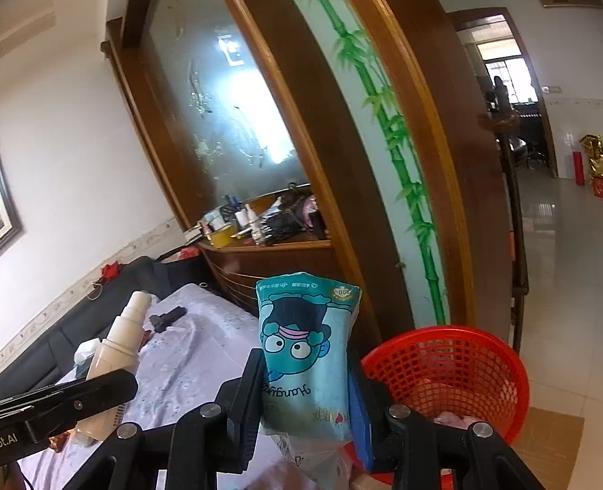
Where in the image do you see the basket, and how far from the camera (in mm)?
(454, 366), 318 mm

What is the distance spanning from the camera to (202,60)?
85.6 centimetres

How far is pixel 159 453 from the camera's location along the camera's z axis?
0.056 meters

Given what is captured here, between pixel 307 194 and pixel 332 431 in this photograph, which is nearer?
pixel 332 431

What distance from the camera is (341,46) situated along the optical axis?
474mm

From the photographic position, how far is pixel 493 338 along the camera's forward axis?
0.259 meters

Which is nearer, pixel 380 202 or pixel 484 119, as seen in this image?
pixel 484 119

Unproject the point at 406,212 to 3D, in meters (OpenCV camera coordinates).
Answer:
(0.231, -0.076, 0.593)

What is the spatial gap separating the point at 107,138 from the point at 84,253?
0.876m

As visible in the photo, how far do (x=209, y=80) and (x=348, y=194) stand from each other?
0.756 m

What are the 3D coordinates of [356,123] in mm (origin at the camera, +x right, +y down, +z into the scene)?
(118, -268, 568)

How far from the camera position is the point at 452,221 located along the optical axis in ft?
1.172

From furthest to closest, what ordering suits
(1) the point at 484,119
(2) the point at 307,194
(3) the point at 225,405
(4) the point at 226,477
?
1. (2) the point at 307,194
2. (1) the point at 484,119
3. (4) the point at 226,477
4. (3) the point at 225,405

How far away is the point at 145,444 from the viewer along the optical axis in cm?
5.7

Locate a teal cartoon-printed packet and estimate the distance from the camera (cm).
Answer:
(307, 347), 10.6 cm

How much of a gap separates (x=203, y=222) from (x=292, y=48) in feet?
3.217

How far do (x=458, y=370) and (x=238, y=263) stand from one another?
2.696 ft

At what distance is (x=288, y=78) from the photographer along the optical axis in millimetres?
476

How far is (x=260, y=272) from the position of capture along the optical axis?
0.905 m
